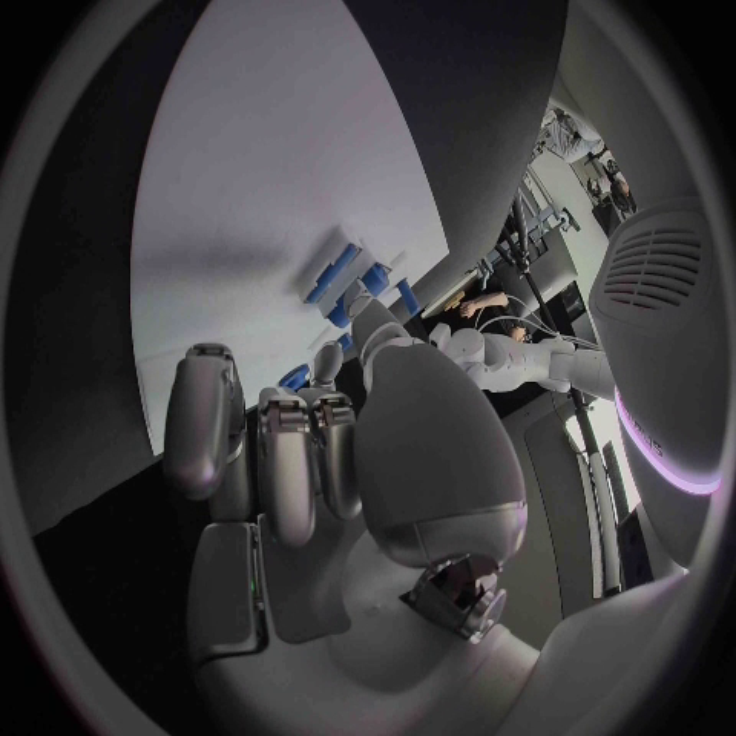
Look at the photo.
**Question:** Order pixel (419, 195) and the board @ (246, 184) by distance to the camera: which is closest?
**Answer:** the board @ (246, 184)

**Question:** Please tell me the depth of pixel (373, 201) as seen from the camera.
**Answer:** 12.5 cm

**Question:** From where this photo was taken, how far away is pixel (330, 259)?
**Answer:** 14.4 cm

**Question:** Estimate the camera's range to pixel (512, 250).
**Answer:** 69.6 cm

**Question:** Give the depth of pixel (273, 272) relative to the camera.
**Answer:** 12.4 cm

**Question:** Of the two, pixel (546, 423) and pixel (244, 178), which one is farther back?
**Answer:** pixel (546, 423)

